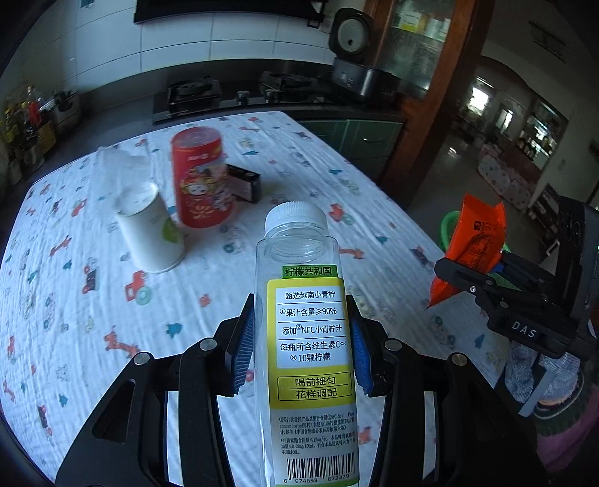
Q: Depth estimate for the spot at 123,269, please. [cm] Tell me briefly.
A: About 21.4 centimetres from the camera.
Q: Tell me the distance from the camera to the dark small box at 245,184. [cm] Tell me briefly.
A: 29.2 centimetres, roughly.
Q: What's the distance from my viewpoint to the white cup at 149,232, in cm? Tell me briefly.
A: It's roughly 18.9 centimetres from the lens.
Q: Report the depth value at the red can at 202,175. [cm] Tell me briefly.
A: The depth is 21.7 centimetres.
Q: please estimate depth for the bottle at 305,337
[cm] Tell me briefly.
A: Roughly 8.8 centimetres from the viewpoint.
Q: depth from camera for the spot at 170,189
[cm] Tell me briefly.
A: Its depth is about 31.3 centimetres.
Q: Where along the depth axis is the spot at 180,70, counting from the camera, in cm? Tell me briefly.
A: Somewhere near 71.4 centimetres.
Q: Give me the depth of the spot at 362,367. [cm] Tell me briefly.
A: It's about 7.7 centimetres away.
